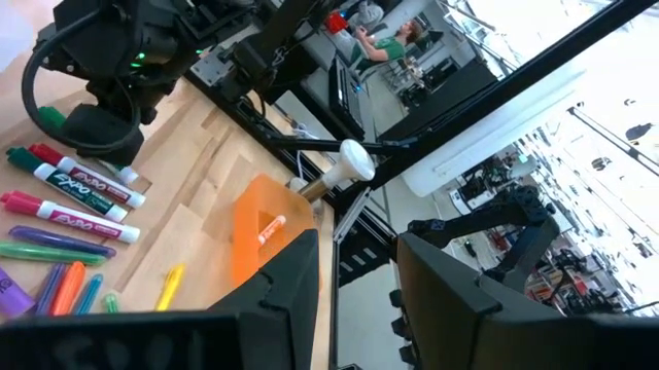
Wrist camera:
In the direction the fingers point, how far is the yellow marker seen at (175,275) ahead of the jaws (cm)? Approximately 23.4cm.
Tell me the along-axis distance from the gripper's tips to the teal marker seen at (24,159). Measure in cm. Approximately 21.9cm.
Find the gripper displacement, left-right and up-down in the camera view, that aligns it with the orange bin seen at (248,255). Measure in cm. Left by 12.8cm; down by 19.0cm.
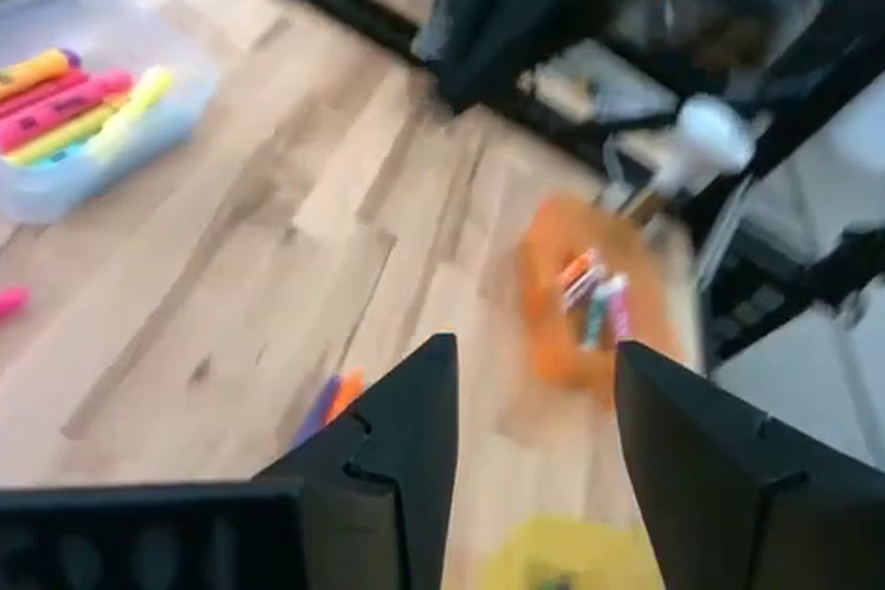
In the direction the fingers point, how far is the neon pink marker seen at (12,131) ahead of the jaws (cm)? Approximately 28.4cm.
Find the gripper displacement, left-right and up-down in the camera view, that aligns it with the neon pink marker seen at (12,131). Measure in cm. Left by 31.2cm; up by 0.3cm.
